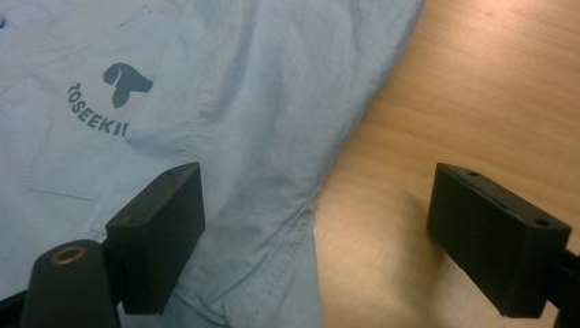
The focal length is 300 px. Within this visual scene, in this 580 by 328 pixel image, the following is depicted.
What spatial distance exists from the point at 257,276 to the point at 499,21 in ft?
0.575

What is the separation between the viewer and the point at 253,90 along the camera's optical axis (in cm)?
11.5

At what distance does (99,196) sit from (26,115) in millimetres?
57

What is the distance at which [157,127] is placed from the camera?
0.110m

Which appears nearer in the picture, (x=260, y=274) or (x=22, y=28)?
(x=260, y=274)

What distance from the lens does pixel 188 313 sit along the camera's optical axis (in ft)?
0.293

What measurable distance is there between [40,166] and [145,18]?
0.093m

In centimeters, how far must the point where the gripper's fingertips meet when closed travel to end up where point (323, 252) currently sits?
2.8

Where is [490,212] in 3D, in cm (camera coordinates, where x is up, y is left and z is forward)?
(-1.2, -4.8, 7.1)

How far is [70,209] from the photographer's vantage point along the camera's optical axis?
0.328 feet

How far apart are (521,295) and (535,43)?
0.457 ft

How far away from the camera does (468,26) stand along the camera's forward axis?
15.3 cm

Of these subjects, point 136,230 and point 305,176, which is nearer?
point 136,230

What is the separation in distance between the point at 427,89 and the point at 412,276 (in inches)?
3.19

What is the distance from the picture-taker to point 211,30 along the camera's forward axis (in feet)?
0.449

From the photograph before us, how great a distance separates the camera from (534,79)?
0.442 ft

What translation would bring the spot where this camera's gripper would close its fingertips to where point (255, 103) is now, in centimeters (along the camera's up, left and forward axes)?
(2.9, 2.2, 0.0)

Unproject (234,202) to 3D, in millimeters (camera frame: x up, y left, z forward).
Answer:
(-13, 18, 98)

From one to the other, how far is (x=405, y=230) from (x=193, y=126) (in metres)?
0.090

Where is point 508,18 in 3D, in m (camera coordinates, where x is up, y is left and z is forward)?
(0.077, -0.116, 0.156)

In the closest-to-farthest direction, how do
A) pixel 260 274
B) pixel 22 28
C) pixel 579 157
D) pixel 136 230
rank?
pixel 136 230, pixel 260 274, pixel 579 157, pixel 22 28

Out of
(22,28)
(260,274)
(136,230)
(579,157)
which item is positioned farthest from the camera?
(22,28)

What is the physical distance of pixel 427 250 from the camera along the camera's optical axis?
0.372ft

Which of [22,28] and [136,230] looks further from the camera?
[22,28]

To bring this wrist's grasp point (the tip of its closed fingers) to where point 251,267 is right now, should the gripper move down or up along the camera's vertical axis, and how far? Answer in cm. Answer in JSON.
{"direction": "down", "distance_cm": 2.5}

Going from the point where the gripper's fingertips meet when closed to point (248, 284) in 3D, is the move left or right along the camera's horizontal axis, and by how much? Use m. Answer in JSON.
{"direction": "left", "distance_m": 0.021}

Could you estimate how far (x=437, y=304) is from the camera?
0.107 metres
